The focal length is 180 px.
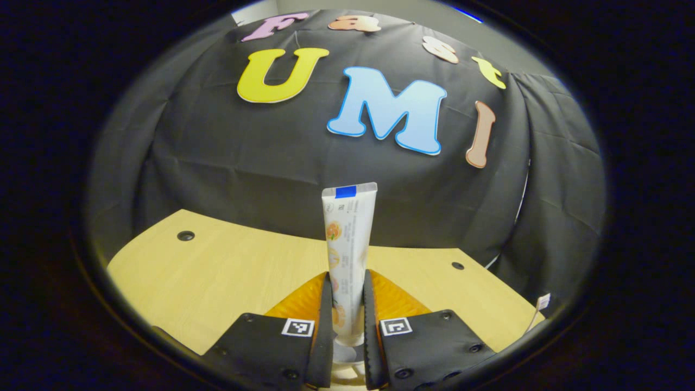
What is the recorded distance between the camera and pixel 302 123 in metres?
0.48

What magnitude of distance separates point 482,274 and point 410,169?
558 mm

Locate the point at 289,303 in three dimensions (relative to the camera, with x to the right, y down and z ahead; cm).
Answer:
(-3.6, 7.3, 8.7)

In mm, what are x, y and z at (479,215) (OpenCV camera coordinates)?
(530, 66, 551)

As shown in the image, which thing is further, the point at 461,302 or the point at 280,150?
the point at 280,150

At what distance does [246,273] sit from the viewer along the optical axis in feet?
0.98

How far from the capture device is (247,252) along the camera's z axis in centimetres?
37.5

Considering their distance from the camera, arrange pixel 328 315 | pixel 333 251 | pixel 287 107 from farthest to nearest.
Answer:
pixel 287 107
pixel 333 251
pixel 328 315

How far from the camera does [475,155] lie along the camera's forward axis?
0.50 metres

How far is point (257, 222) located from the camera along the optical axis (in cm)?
54.6

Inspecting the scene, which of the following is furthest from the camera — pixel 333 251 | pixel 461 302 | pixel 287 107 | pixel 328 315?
pixel 287 107

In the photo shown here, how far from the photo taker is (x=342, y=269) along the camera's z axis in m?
0.11

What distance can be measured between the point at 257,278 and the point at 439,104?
80.7cm

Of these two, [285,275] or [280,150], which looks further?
[280,150]

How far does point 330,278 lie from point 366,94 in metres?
0.59

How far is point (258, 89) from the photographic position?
409 mm

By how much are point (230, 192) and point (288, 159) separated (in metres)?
0.25

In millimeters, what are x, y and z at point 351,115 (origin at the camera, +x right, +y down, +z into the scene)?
(12, -309, 494)

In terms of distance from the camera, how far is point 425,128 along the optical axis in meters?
0.52

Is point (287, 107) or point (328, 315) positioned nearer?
point (328, 315)

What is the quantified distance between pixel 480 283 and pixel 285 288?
615 mm

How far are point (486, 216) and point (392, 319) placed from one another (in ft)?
2.34

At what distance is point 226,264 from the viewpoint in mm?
300
